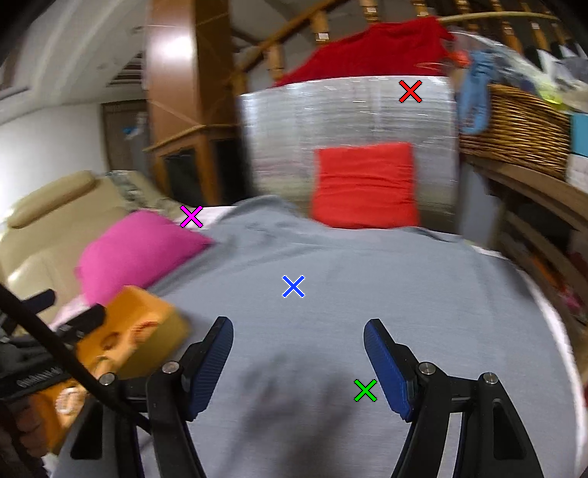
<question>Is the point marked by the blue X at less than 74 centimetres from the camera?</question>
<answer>Yep</answer>
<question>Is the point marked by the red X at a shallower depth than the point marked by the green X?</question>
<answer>Nope</answer>
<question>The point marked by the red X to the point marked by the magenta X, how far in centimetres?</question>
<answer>101.0</answer>
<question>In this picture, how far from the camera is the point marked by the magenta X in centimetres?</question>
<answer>86.5</answer>
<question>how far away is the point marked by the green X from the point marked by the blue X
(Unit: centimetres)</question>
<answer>26.7</answer>
